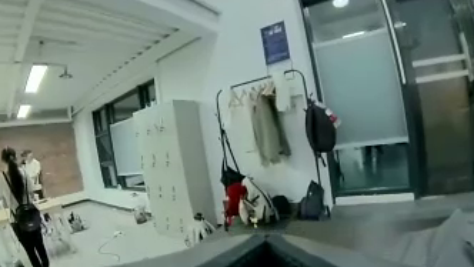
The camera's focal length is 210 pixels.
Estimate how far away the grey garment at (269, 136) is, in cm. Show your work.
Physical size ~ 61.2 cm
Edge pixels: (257, 96), (277, 162)
Apparent size = sqrt((277 - 257)**2 + (162 - 96)**2) = 69 px
Distance = focal length * physical size / apparent size = 210 * 61.2 / 69 = 186.3 cm
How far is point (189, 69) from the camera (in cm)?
286.9
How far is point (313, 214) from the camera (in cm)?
185.9
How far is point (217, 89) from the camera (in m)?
2.665
